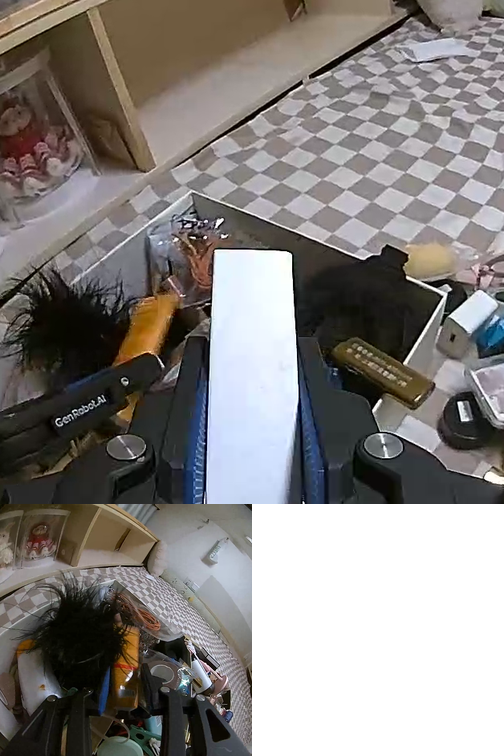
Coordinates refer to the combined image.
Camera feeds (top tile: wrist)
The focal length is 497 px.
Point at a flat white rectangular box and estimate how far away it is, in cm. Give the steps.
Location: (254, 381)
Opposite edges: (207, 392), (299, 392)
Size in the image = 299 - 207 = 92 px
Physical size ≈ 1.9 cm
Distance = focal length · physical size / size in the image = 497 · 1.9 / 92 = 10.3 cm
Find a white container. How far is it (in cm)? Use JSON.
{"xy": [427, 325], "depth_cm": 32.0}
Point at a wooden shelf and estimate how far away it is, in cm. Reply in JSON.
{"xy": [166, 27], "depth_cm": 91.3}
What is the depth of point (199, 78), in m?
0.95
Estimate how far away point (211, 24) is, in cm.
99.0
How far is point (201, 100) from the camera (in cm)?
86.0
